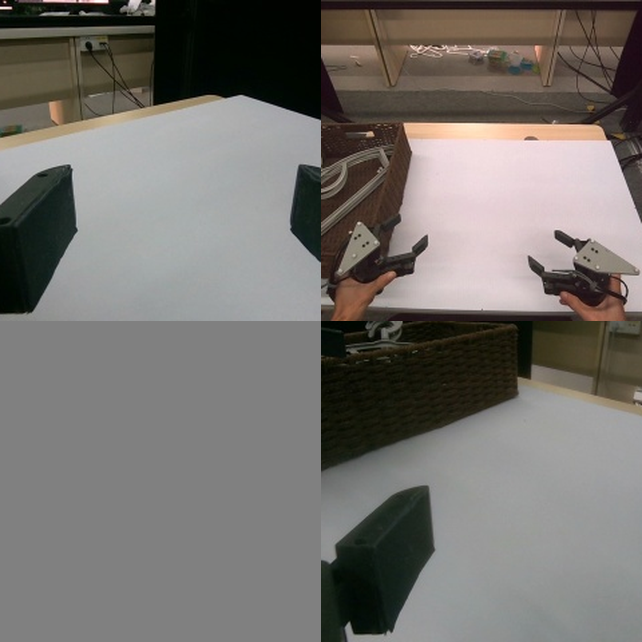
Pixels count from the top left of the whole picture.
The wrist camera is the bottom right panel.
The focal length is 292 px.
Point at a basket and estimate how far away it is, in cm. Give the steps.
Pixel: (399, 390)
Endpoints: (373, 351), (400, 439)
Size in pixels = √((400 − 373)² + (439 − 351)²) = 92 px
Actual size ≈ 11.6 cm
Distance from the camera = focal length × actual size ÷ size in pixels = 292 × 11.6 ÷ 92 = 36.8 cm
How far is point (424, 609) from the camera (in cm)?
20.7
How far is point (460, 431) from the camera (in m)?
0.44
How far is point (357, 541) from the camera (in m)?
0.07
